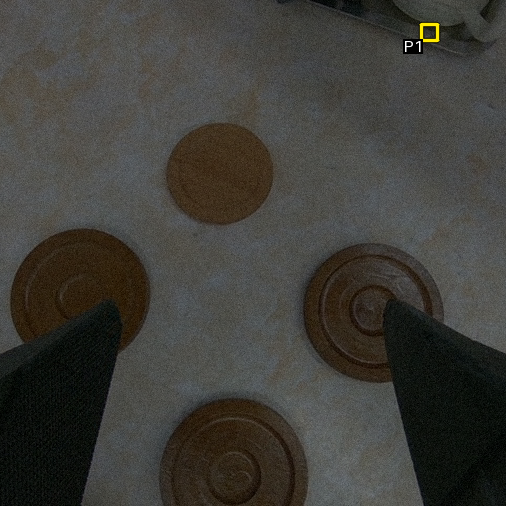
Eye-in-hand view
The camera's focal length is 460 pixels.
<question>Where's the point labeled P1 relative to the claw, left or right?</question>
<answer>Right</answer>
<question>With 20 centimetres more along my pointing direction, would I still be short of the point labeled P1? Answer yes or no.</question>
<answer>Yes</answer>
